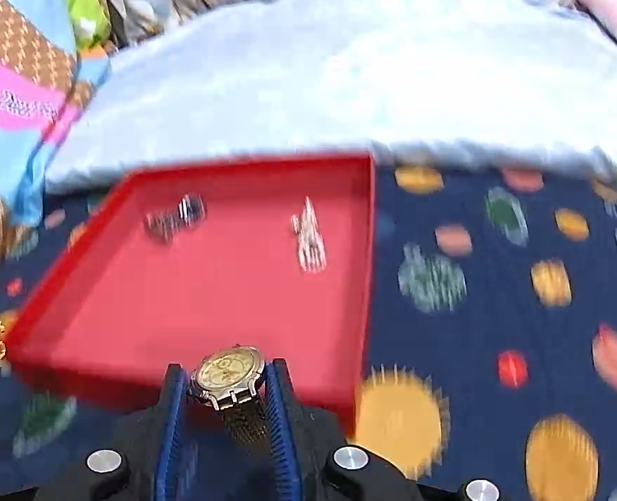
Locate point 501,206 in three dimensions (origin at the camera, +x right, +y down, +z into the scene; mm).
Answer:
(179, -41, 373)

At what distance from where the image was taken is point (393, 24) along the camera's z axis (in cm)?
79.1

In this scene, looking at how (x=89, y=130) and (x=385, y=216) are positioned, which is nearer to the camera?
(x=385, y=216)

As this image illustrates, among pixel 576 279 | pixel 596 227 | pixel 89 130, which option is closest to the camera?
pixel 576 279

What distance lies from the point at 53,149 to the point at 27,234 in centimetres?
13.7

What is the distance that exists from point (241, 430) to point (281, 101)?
0.473m

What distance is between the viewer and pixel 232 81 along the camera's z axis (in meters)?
0.613

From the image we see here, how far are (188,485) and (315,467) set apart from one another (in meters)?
0.172

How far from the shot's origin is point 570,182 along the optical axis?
39.8cm

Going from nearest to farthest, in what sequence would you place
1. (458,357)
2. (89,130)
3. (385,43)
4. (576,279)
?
(458,357) < (576,279) < (89,130) < (385,43)

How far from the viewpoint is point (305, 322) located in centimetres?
29.8

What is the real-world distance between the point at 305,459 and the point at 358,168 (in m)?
0.324

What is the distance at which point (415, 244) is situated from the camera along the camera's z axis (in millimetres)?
348

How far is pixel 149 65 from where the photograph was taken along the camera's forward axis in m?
0.786

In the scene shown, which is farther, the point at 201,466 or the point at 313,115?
the point at 313,115

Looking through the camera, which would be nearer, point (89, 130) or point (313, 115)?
point (313, 115)

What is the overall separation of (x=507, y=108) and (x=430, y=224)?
0.217m

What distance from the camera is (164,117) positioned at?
1.770 ft

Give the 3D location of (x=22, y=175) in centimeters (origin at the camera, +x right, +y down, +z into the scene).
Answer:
(-34.6, -9.8, 44.8)

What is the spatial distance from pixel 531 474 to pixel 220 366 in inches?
7.45

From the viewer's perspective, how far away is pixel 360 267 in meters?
0.333

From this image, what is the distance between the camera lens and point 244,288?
0.331 m

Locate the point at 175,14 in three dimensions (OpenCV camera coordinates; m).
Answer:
(-0.355, -0.690, 1.091)
